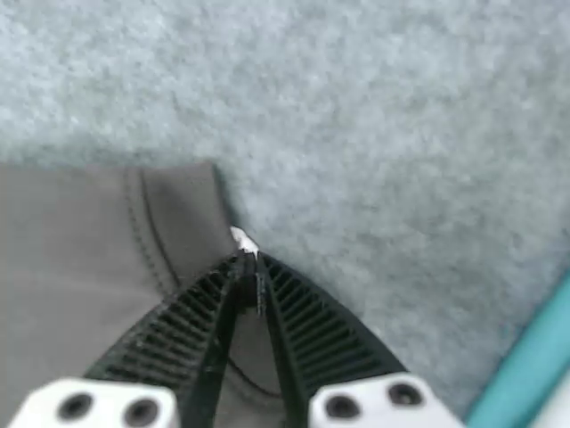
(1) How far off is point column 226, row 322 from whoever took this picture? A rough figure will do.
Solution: Roughly 4 inches.
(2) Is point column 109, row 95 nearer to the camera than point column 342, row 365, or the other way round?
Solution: Point column 342, row 365.
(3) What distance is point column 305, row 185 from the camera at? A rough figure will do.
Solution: Roughly 5 inches.
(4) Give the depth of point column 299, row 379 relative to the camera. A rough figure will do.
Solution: Roughly 3 inches.
